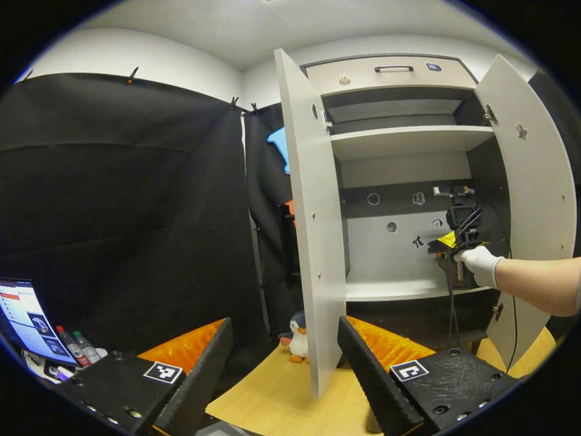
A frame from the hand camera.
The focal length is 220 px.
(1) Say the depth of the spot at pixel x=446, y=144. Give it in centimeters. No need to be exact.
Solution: From the viewpoint of this photo, the spot at pixel x=446, y=144 is 53cm away.
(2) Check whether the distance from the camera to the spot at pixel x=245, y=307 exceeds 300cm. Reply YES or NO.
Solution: NO
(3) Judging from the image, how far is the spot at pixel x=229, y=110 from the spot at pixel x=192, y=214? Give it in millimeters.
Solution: A string stretched from the spot at pixel x=229, y=110 to the spot at pixel x=192, y=214 would measure 882mm.
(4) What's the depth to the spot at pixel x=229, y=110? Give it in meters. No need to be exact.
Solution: The camera sees the spot at pixel x=229, y=110 at a depth of 1.31m.
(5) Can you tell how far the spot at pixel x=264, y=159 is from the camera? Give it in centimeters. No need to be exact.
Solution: The camera is separated from the spot at pixel x=264, y=159 by 146cm.
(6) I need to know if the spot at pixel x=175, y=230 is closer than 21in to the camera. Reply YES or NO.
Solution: NO
